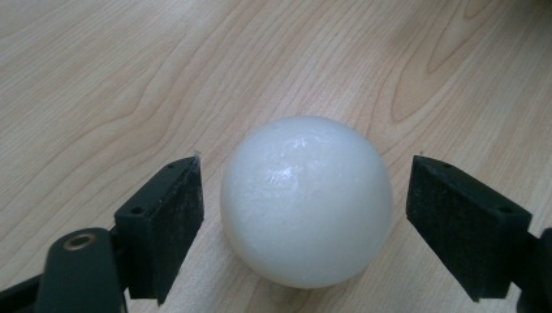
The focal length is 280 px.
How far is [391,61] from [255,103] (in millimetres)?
81

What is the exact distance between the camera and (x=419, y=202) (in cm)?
9.1

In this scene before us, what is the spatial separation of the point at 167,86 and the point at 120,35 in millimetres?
51

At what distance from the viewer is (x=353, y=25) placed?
171 mm

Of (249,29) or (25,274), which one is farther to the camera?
(249,29)

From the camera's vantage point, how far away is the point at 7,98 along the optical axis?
6.30 inches

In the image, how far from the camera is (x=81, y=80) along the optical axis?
163mm

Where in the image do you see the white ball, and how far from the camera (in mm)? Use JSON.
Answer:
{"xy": [306, 200], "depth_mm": 98}

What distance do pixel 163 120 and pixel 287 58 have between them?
7.8 centimetres

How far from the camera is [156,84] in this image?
16.0 cm

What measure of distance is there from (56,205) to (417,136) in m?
0.183

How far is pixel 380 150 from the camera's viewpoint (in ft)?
0.467

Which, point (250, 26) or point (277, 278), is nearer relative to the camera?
point (277, 278)

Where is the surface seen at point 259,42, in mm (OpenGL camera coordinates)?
(-10, 68, -169)

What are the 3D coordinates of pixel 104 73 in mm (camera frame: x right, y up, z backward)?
(-100, 49, -164)

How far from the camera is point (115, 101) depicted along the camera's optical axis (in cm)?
15.7

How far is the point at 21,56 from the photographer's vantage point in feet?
0.558

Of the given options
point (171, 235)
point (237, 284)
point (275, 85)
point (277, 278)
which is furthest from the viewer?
point (275, 85)
